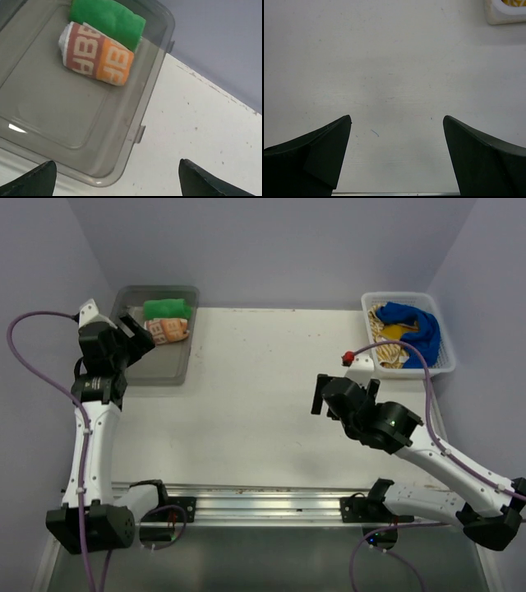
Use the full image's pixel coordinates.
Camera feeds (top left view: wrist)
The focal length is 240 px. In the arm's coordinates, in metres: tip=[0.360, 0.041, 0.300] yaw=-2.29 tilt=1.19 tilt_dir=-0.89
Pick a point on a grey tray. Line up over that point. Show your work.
Grey tray: at (49, 104)
Where the gripper would land: (56, 187)
Gap right in the image ≈ -0.027 m
Gap up in the image ≈ 0.148 m
Image right, in the arm's axes = (cos(yaw), sin(yaw)) = (cos(-2.29), sin(-2.29)) = (-0.659, -0.752)
Image up, in the arm's axes = (-sin(yaw), cos(yaw)) = (0.752, -0.659)
Move = gap right × image right + gap up × image up = -0.027 × (-0.659, -0.752) + 0.148 × (0.752, -0.659) = (0.129, -0.077) m
New position = tip + move = (0.360, 0.041) + (0.129, -0.077) = (0.489, -0.036) m
Length of the move = √(0.129² + (-0.077)²) = 0.150 m
Lined up before the move (within 0.02 m)? 0.150 ≥ 0.02, so no
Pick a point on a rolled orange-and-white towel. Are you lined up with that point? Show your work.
Rolled orange-and-white towel: at (95, 54)
Where the gripper would land: (56, 187)
Gap right in the image ≈ 0.040 m
Gap up in the image ≈ 0.236 m
Image right, in the arm's axes = (cos(yaw), sin(yaw)) = (cos(-2.29), sin(-2.29)) = (-0.659, -0.752)
Image up, in the arm's axes = (-sin(yaw), cos(yaw)) = (0.752, -0.659)
Move = gap right × image right + gap up × image up = 0.040 × (-0.659, -0.752) + 0.236 × (0.752, -0.659) = (0.151, -0.186) m
New position = tip + move = (0.360, 0.041) + (0.151, -0.186) = (0.511, -0.145) m
Length of the move = √(0.151² + (-0.186)²) = 0.240 m
Lined up (within 0.02 m)? 0.240 ≥ 0.02, so no
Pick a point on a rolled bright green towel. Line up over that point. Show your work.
Rolled bright green towel: at (108, 15)
Where the gripper would land: (56, 187)
Gap right in the image ≈ 0.063 m
Gap up in the image ≈ 0.337 m
Image right, in the arm's axes = (cos(yaw), sin(yaw)) = (cos(-2.29), sin(-2.29)) = (-0.659, -0.752)
Image up, in the arm's axes = (-sin(yaw), cos(yaw)) = (0.752, -0.659)
Move = gap right × image right + gap up × image up = 0.063 × (-0.659, -0.752) + 0.337 × (0.752, -0.659) = (0.212, -0.269) m
New position = tip + move = (0.360, 0.041) + (0.212, -0.269) = (0.572, -0.228) m
Length of the move = √(0.212² + (-0.269)²) = 0.342 m
Lined up before the move (within 0.02 m)? 0.342 ≥ 0.02, so no
